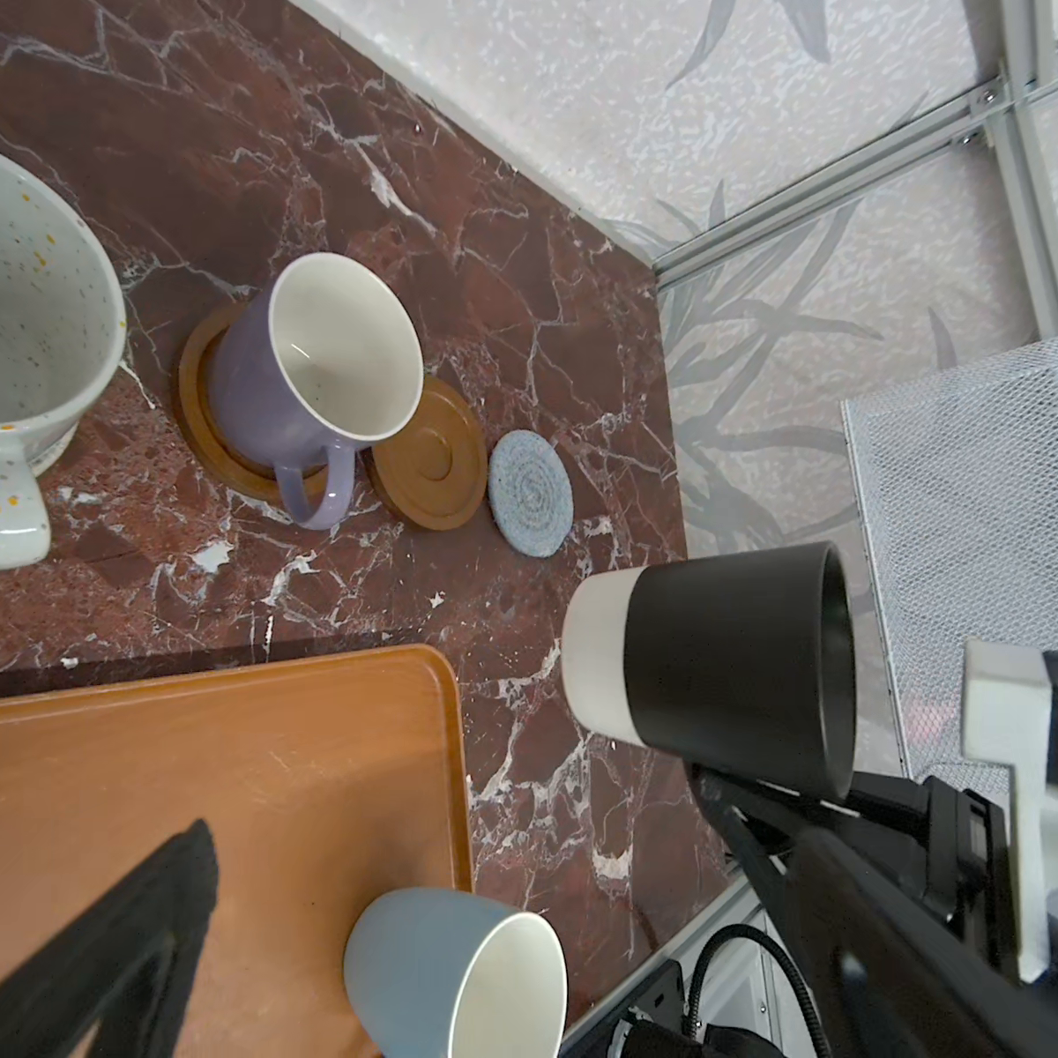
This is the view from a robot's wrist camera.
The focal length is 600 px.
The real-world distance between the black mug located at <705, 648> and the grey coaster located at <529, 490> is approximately 30.6cm.
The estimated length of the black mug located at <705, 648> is 12.6cm.
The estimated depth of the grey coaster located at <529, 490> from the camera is 51.3cm.
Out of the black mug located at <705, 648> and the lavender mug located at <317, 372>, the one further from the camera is the lavender mug.
